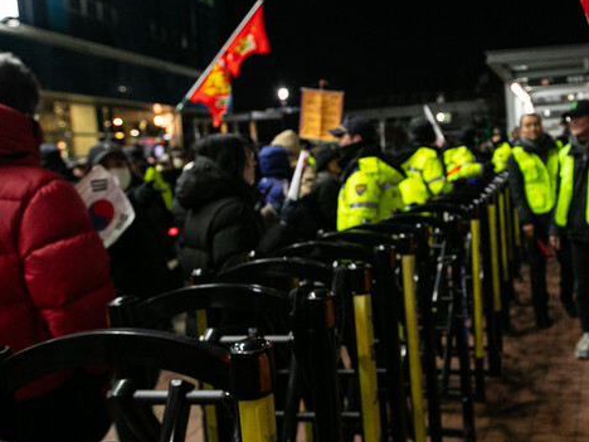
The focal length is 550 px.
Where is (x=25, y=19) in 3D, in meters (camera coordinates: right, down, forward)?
(-6.87, -5.40, 16.30)

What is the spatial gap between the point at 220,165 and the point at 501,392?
2.70 m

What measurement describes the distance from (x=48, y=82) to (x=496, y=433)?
1646 centimetres

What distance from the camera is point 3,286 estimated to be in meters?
2.34

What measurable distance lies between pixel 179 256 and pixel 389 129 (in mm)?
4823

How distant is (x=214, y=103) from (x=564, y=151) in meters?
5.41

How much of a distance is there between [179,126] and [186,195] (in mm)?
20552

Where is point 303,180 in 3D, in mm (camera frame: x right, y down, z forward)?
(144, -446, 6126)

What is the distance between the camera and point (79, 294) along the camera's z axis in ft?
7.82

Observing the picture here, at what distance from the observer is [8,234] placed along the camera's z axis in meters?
2.30

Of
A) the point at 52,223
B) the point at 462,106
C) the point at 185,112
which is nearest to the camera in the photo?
the point at 52,223

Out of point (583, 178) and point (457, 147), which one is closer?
point (583, 178)

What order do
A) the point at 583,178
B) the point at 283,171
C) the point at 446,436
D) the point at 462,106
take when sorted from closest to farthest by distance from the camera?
the point at 446,436 < the point at 583,178 < the point at 283,171 < the point at 462,106

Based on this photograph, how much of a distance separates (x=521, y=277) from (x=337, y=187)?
12.4 ft

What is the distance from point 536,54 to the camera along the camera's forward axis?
11.6 meters

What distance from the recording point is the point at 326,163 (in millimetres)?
6445

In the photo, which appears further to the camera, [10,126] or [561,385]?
[561,385]

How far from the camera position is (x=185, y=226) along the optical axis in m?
3.80

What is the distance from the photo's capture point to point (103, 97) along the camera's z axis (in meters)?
19.4

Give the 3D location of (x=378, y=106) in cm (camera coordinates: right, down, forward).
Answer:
(821, -1105, 5220)

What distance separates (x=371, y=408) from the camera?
2296 mm

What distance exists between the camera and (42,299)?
2.34 metres

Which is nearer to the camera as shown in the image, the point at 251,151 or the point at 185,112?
the point at 251,151
